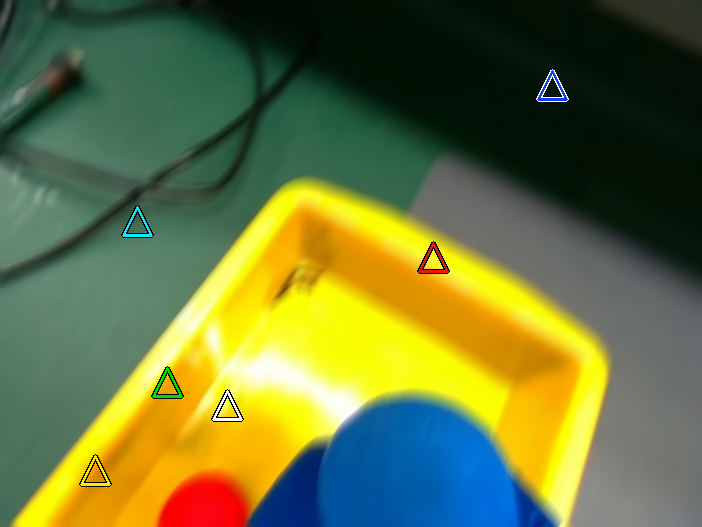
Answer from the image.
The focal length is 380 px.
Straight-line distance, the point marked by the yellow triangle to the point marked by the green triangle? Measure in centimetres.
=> 2.9
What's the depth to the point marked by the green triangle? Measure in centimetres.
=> 12.3
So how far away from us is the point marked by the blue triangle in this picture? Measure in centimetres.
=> 24.4
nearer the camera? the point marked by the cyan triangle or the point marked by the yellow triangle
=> point marked by the yellow triangle
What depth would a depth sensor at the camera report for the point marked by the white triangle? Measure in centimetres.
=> 15.7
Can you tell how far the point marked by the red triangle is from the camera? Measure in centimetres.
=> 14.6
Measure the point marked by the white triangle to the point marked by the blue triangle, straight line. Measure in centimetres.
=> 26.5
